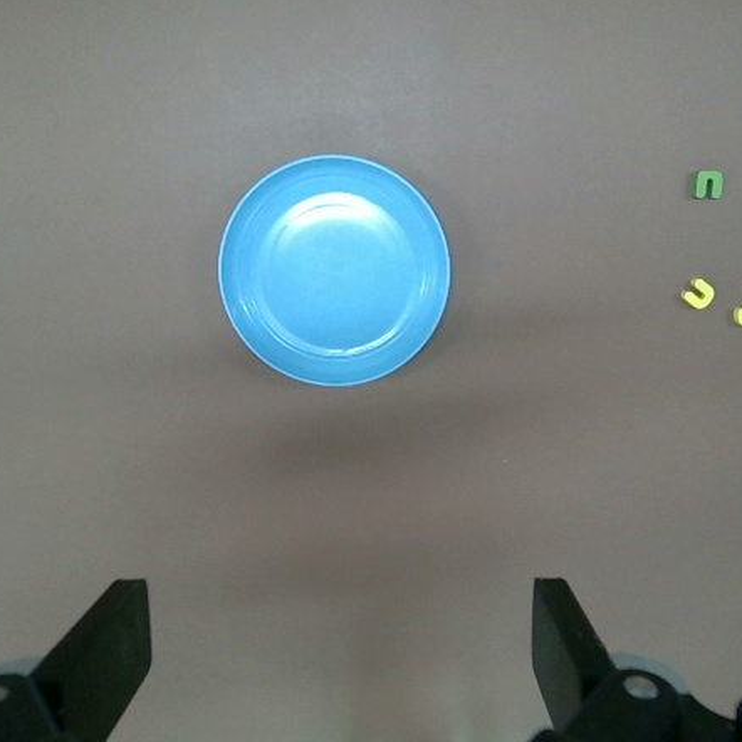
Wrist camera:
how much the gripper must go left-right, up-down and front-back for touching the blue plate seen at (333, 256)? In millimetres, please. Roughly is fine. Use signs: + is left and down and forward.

(36, -105, 417)

